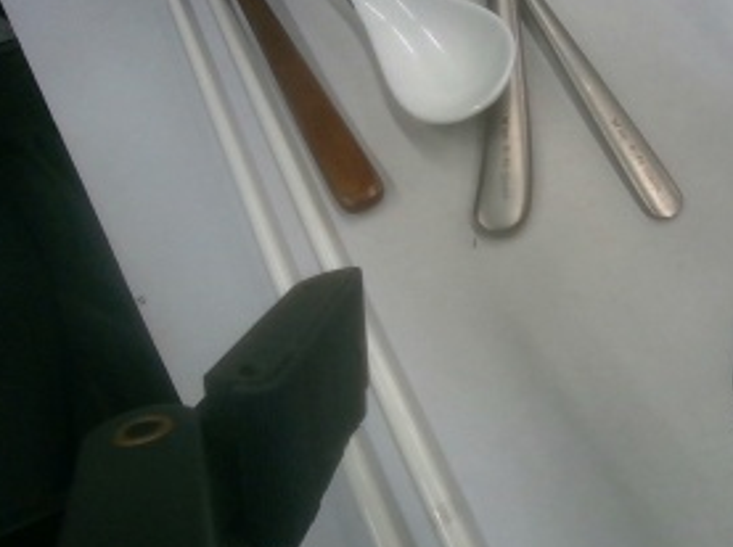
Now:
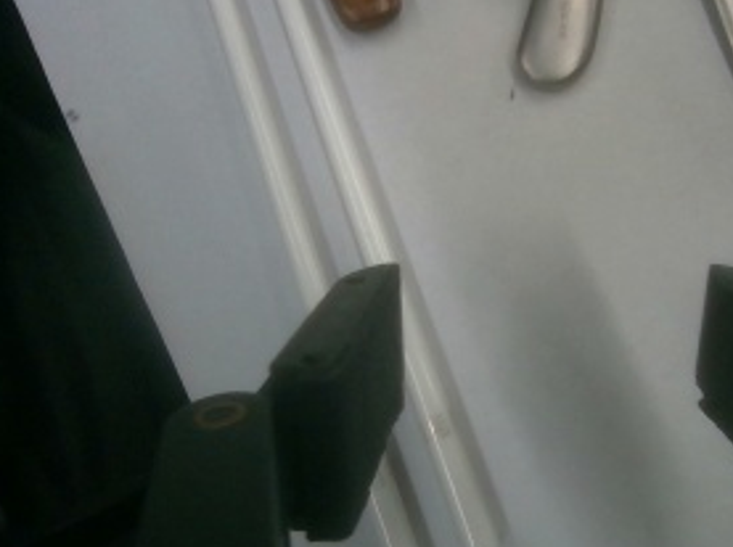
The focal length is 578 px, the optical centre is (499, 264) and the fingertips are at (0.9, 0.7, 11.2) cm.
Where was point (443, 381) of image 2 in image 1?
[443, 473]
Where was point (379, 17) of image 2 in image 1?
[369, 200]
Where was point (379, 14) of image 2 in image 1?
[369, 198]
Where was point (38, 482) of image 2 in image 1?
out of view
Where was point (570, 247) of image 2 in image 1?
[534, 353]
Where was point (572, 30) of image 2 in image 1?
[513, 190]
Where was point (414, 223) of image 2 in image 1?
[408, 348]
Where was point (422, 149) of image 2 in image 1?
[409, 293]
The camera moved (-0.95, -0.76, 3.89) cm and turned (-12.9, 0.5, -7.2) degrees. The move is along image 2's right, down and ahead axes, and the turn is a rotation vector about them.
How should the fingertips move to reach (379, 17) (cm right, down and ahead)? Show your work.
Match in image 1: (369, 200)
Lens distortion: small, but the point shifts too little to triangulate reliably
Estimated depth: about 13.6 cm
Right of the camera = (x - centre x) * depth / focal length = (379 - 499) * 13.6 / 578 = -2.8 cm
Down from the camera = (y - centre y) * depth / focal length = (17 - 264) * 13.6 / 578 = -5.8 cm
Offset = (right, down, depth) - fingertips = (-2.8, -5.8, 13.6) - (0.9, 0.7, 11.2) = (-3.7, -6.5, 2.4) cm
Between the fingers? no
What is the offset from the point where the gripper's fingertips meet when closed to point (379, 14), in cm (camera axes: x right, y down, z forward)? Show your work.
Match in image 1: (369, 198)
Lens distortion: small
Corrected for the turn = (369, 198) rotated by (12.9, -0.5, 7.2) degrees = (374, 43)
Shift in y = 43 - 14 = 29 px
Pixels from centre = 43 - 264 = -221 px
Depth = (focal length * move down - pixels from centre * move ahead) / shift = (578 * (-0.76) - (-221) * 3.89) / 29 = (-439.28 - (-859.69)) / 29 = 420.41 / 29 = 14.5 cm
Right of the camera = (x - centre x) * depth / focal length = (379 - 499) * 14.5 / 578 = -3.0 cm
Down from the camera = (y - centre y) * depth / focal length = (14 - 264) * 14.5 / 578 = -6.3 cm
Offset = (right, down, depth) - fingertips = (-3.0, -6.3, 14.5) - (0.9, 0.7, 11.2) = (-3.9, -7.0, 3.3) cm
Between the fingers? no
